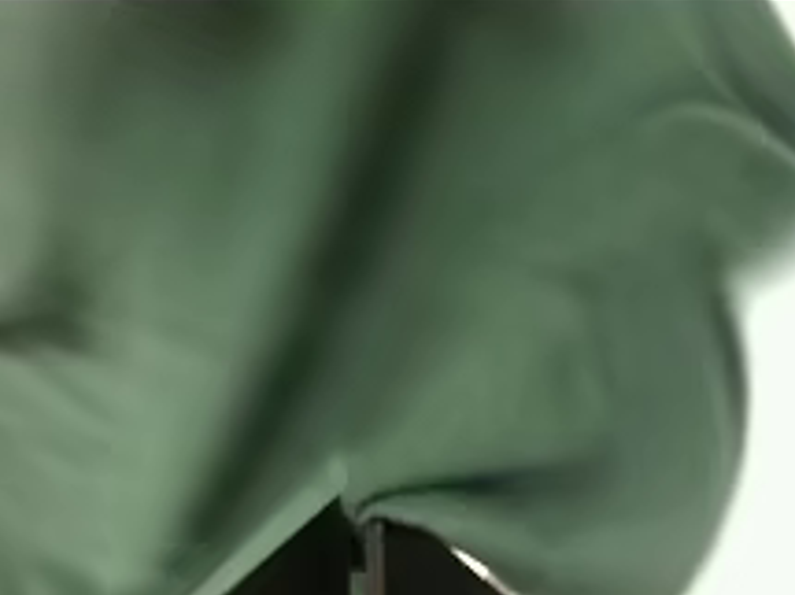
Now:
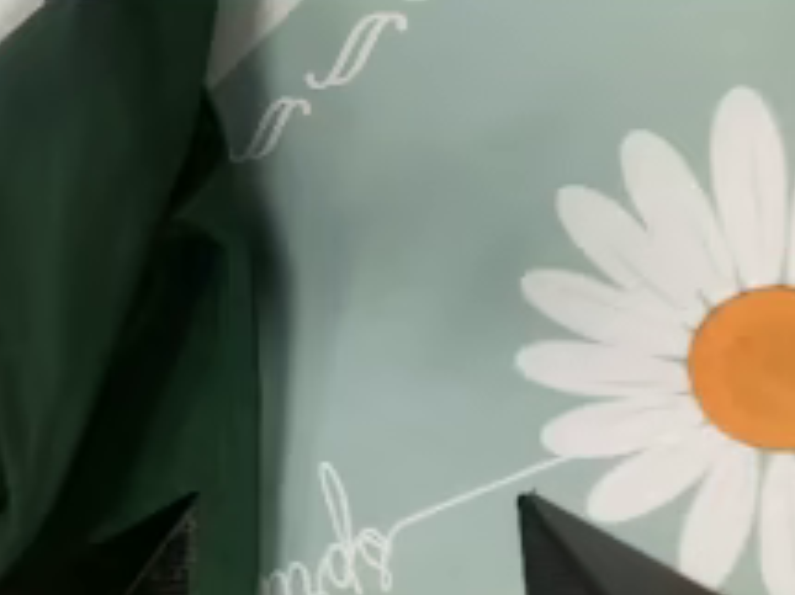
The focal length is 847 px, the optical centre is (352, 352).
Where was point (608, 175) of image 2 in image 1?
out of view
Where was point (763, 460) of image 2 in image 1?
out of view
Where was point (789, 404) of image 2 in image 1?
out of view
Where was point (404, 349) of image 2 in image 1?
out of view
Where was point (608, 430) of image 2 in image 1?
out of view
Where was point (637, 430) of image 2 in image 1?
out of view
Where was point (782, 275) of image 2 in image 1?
out of view
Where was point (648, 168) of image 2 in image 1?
out of view
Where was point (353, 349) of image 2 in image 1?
out of view
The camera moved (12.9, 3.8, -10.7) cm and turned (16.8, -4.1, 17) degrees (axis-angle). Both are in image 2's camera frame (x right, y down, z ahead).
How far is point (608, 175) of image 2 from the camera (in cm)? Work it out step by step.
Same point in image 1: out of view, so can't triangulate
Depth by eye: about 19.8 cm
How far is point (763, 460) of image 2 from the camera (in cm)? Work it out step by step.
Same point in image 1: out of view, so can't triangulate
Depth by eye: about 20.3 cm
